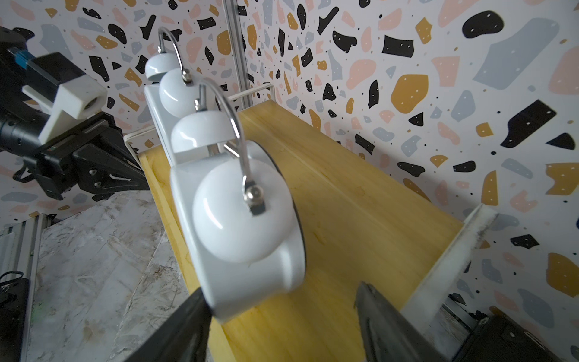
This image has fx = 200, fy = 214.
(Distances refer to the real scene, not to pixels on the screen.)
**Question:** What is the Euclidean distance between the spot at <128, 200> and the spot at <500, 251>?
**Answer:** 90.5 cm

**Question:** Where along the depth axis is the spot at <500, 251>, counting from the camera?
**Answer:** 33.3 cm

**Question:** What distance separates the spot at <387, 307> from the camera?
**Answer:** 7.7 cm

**Question:** please estimate depth for the spot at <367, 186>
**Answer:** 19.7 cm

**Question:** delta depth the spot at <128, 200> vs the spot at <261, 298>?
**Answer:** 55.3 cm

**Question:** What depth does the camera see the spot at <153, 285> at?
**Answer:** 46.9 cm

**Question:** Estimate how far from the lens the spot at <115, 334> is.
**Answer:** 40.9 cm

